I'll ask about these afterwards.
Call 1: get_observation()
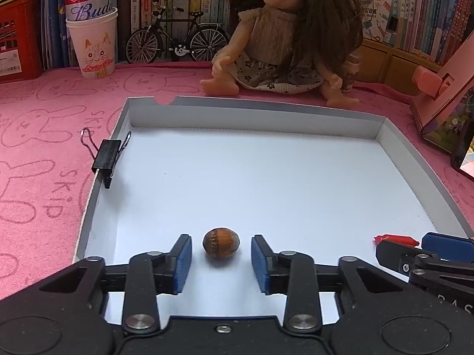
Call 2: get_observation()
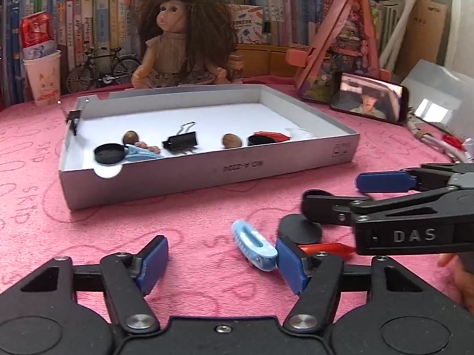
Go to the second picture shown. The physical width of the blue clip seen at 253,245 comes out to 1.6 cm.
